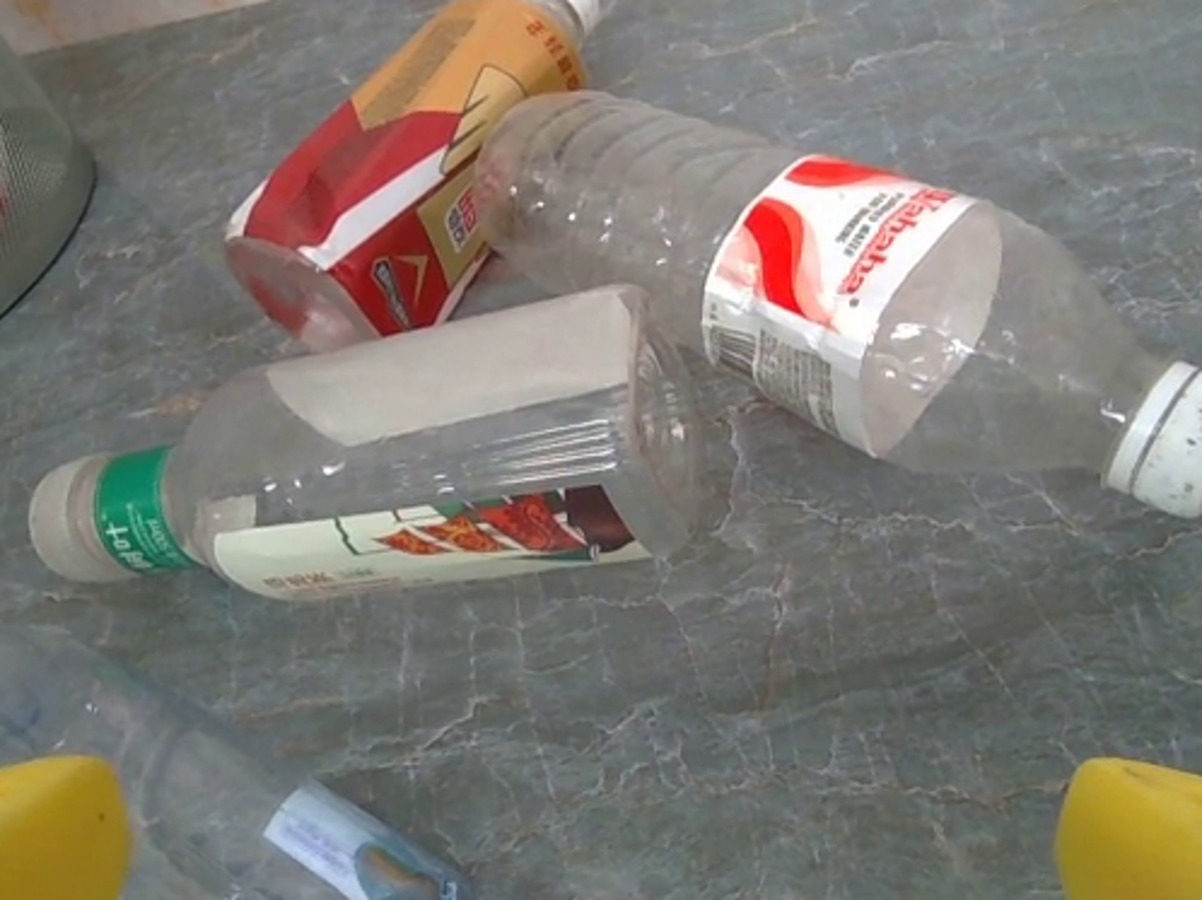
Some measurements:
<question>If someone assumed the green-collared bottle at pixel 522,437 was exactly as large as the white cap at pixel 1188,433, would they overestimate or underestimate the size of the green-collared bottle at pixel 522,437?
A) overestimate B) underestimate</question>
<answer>B) underestimate</answer>
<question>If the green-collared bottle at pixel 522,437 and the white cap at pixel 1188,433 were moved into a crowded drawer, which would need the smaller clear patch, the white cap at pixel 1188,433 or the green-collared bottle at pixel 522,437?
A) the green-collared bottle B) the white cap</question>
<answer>B) the white cap</answer>
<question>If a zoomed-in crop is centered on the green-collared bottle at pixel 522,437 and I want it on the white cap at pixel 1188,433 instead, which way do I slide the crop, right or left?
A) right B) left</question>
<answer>A) right</answer>
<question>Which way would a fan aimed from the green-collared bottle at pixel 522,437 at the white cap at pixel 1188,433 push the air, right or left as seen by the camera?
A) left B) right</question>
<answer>B) right</answer>
